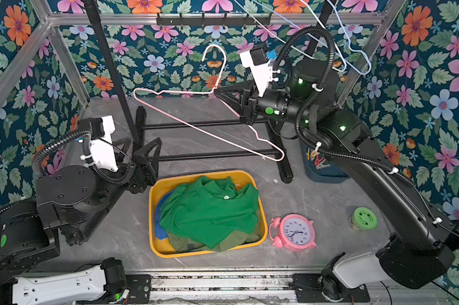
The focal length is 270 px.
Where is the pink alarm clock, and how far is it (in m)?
(287, 232), 0.832 m
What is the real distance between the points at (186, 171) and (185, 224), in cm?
24.9
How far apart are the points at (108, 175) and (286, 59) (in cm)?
38.0
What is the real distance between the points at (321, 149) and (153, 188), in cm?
57.8
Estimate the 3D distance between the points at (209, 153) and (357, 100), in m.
0.683
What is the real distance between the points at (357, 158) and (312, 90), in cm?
13.1
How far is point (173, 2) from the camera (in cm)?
91.7
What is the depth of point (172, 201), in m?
0.820
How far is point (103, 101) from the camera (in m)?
1.267
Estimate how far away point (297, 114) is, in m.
0.473
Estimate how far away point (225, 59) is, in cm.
52.9
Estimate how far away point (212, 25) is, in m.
0.990
